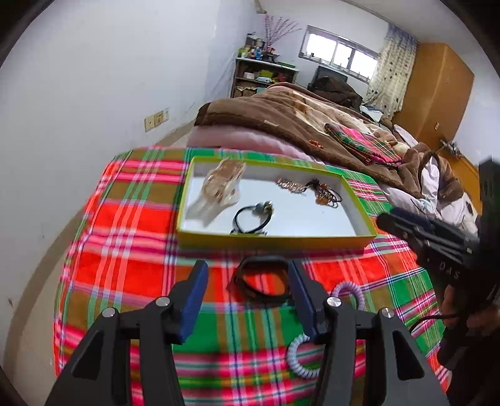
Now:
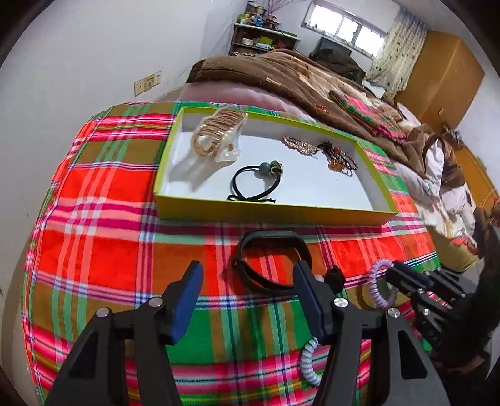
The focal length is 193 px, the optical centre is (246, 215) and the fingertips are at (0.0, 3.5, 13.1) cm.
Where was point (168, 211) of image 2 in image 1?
[186, 242]
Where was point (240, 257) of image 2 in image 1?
[240, 275]
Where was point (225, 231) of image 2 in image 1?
[229, 257]
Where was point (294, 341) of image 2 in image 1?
[282, 338]
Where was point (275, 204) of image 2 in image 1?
[267, 236]
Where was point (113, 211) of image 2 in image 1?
[143, 240]
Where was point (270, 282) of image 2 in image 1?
[262, 293]
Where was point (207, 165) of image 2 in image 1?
[214, 207]
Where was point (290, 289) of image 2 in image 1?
[278, 298]
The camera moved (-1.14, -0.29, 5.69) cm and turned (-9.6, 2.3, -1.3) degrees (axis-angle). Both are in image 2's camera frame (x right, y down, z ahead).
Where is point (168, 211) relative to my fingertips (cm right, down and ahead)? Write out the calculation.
Same point in image 1: (186, 242)
Lens distortion: too large to triangulate
Depth ≈ 14.7 cm
Right of the camera ≈ -6.4 cm
Down from the camera ≈ -0.3 cm
From the fingertips = (right, down, depth) - fingertips = (-6.4, -0.3, 14.7) - (0.0, 3.5, 13.1) = (-6.4, -3.8, 1.6) cm
Would the fingertips close on that exact spot? no
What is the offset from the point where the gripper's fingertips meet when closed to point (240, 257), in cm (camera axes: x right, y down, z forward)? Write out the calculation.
Same point in image 1: (240, 275)
Lens distortion: too large to triangulate
Depth ≈ 14.0 cm
Right of the camera = (x - centre x) * depth / focal length = (240 - 246) * 14.0 / 193 = -0.4 cm
Down from the camera = (y - centre y) * depth / focal length = (257 - 215) * 14.0 / 193 = 3.0 cm
From the fingertips = (right, down, depth) - fingertips = (-0.4, 3.0, 14.0) - (0.0, 3.5, 13.1) = (-0.4, -0.5, 0.9) cm
Would the fingertips close on that exact spot? maybe
